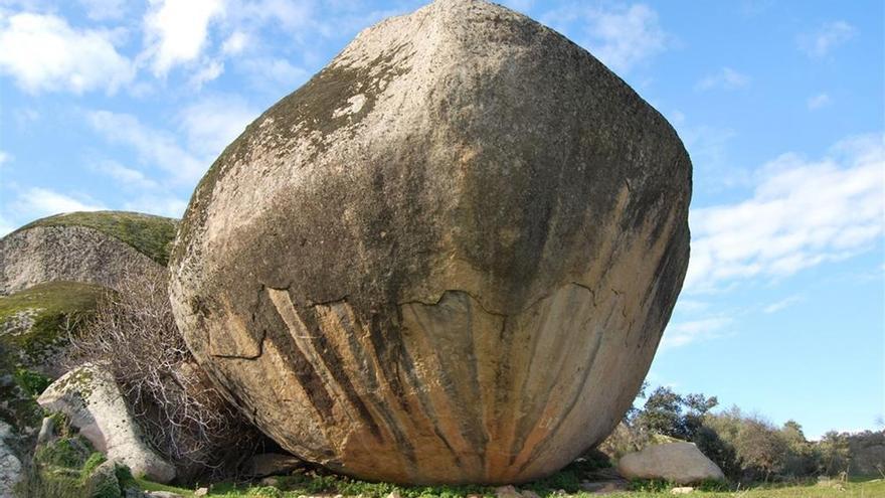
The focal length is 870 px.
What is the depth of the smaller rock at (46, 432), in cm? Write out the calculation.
Edge pixels: (50, 416), (43, 443)
Physical size ≈ 21.6 cm
Apparent size = √((50 - 43)² + (443 - 416)²) = 28 px
Depth = focal length × physical size / apparent size = 870 × 21.6 / 28 = 671.1 cm
